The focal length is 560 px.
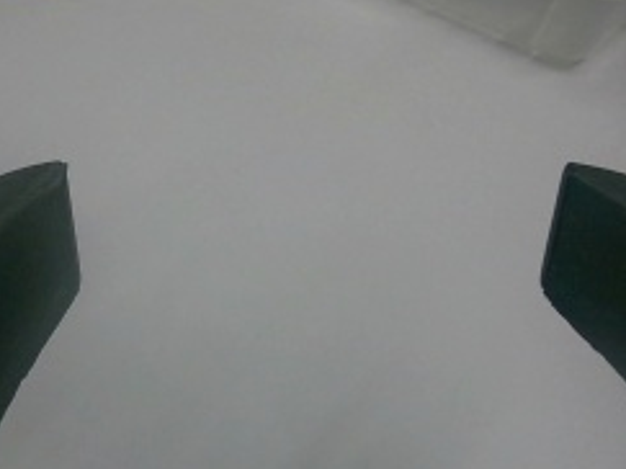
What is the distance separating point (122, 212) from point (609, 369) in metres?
0.206

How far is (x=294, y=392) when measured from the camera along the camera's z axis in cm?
19.5

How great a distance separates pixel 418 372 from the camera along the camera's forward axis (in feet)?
0.684

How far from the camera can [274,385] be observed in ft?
0.642

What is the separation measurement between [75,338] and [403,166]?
0.579ft

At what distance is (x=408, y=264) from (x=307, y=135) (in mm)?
95

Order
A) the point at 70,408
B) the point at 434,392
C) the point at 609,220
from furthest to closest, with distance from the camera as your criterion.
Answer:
the point at 434,392
the point at 70,408
the point at 609,220

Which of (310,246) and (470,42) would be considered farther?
(470,42)

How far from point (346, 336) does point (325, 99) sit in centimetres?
15.9

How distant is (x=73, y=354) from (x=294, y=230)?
0.103 meters

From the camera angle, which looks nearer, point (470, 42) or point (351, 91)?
point (351, 91)

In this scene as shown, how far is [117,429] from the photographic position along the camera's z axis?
0.580 ft

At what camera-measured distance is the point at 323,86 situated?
1.090ft

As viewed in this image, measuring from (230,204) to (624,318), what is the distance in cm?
19.0

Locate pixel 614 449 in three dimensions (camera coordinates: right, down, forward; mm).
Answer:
(102, 73, 199)

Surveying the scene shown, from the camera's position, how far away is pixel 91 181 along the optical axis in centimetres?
24.9

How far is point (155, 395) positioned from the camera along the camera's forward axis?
0.611 ft

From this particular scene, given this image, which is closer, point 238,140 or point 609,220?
point 609,220

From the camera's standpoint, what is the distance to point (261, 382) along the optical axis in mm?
196

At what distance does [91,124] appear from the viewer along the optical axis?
0.276 metres

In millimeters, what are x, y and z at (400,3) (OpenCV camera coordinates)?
(67, -177, 425)

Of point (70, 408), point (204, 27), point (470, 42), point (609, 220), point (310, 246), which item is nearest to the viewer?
point (609, 220)

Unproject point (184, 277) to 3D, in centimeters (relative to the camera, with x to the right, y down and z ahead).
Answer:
(-5.2, 1.7, 22.1)
